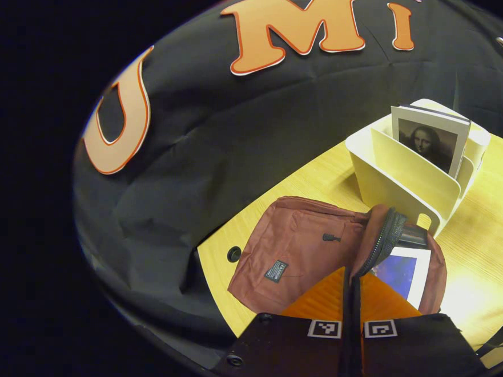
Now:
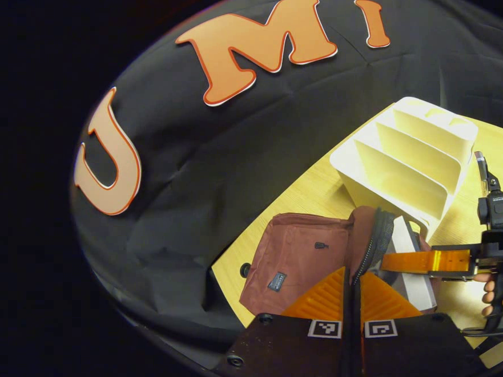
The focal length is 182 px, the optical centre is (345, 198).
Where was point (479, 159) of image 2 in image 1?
moved
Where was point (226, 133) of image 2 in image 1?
[242, 105]
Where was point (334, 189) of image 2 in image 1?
[340, 180]
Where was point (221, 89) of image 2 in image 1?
[249, 60]
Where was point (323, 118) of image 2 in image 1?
[340, 109]
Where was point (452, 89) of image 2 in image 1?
[465, 101]
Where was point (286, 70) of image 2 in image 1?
[314, 55]
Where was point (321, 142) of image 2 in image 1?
[333, 132]
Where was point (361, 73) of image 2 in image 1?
[383, 71]
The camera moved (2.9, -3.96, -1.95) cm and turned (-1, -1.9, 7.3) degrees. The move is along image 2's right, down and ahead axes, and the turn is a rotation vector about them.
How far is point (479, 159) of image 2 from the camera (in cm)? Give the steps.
Match in image 1: it moved, so can't triangulate
Depth: about 20.7 cm
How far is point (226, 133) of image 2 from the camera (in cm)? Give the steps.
Match in image 1: (242, 105)
Lens distortion: too large to triangulate
Depth: about 33.9 cm
